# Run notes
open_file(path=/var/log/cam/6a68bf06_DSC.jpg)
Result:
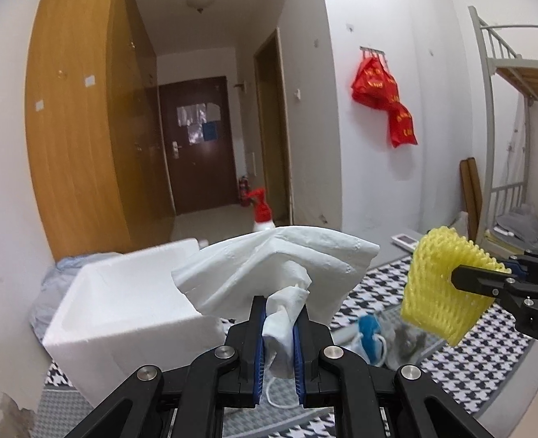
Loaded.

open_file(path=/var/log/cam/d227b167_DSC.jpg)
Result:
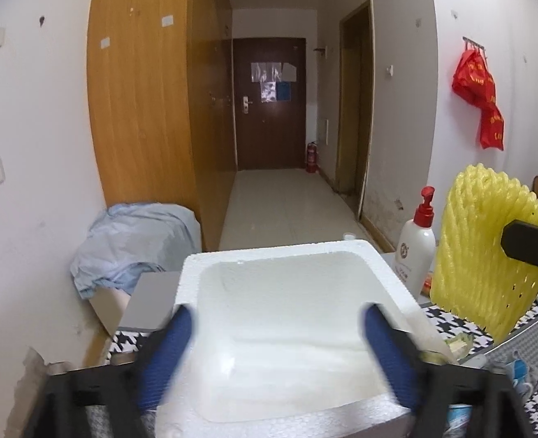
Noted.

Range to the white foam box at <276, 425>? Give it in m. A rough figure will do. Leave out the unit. 0.1
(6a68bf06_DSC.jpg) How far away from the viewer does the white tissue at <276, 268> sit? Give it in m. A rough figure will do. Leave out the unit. 0.1
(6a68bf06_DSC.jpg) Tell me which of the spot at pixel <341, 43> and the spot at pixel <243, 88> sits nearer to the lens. spot at pixel <341, 43>
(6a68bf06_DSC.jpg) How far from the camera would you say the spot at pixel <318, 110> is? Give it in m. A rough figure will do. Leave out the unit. 1.5
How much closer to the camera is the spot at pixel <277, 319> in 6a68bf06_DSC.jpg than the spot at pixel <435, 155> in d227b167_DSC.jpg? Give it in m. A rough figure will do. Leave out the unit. 1.1
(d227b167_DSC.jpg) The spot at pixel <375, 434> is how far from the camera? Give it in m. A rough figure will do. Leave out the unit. 0.1
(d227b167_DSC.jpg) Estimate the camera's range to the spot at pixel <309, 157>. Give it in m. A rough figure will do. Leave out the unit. 3.6
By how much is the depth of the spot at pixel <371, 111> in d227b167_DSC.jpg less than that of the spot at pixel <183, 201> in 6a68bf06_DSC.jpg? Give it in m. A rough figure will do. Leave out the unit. 2.0
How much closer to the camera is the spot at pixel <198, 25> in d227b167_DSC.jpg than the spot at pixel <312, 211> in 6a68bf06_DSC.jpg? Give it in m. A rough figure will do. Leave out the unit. 0.8
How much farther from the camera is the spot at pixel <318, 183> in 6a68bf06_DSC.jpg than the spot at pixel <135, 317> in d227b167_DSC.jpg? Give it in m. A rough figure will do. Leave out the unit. 1.4
